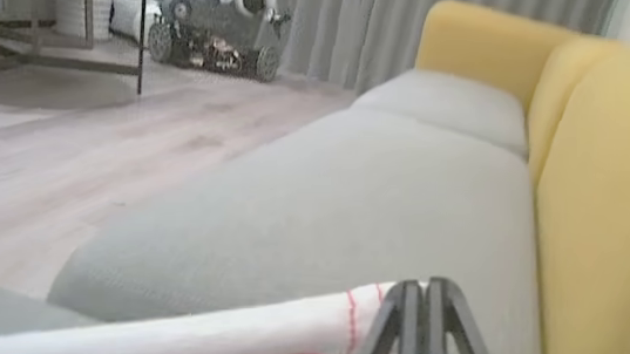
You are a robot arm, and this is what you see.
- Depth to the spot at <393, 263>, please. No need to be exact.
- approx. 0.70 m
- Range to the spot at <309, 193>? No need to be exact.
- approx. 0.87 m
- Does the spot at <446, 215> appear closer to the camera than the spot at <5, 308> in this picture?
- no
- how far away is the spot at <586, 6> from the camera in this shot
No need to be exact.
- approx. 3.30 m
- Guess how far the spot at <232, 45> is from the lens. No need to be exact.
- approx. 3.48 m
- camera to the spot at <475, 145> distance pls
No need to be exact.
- approx. 1.42 m
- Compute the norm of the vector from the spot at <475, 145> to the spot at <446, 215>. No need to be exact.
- approx. 0.57 m
